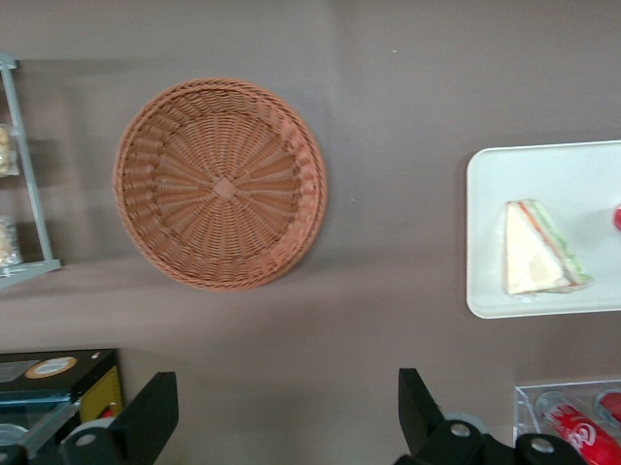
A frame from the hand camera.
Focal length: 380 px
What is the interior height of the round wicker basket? Around 4.6 cm.
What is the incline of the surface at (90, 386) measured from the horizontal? Around 87 deg.
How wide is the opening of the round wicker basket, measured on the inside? Around 27.7 cm.
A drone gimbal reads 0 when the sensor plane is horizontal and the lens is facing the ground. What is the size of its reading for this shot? Around 8 deg.
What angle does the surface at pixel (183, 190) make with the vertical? Around 89 deg.
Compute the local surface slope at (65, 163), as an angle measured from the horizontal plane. Around 0 deg.
